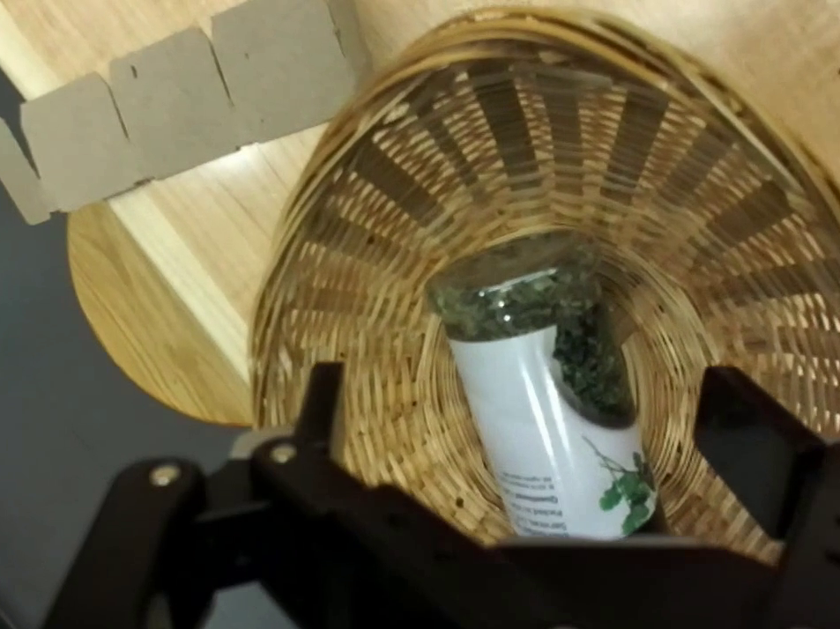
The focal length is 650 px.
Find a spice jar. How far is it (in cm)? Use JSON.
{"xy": [514, 296], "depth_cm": 16.8}
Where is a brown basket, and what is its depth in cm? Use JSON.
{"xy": [541, 124], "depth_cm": 17.0}
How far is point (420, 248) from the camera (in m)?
0.208
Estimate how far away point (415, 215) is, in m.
0.196
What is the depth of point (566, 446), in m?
0.173
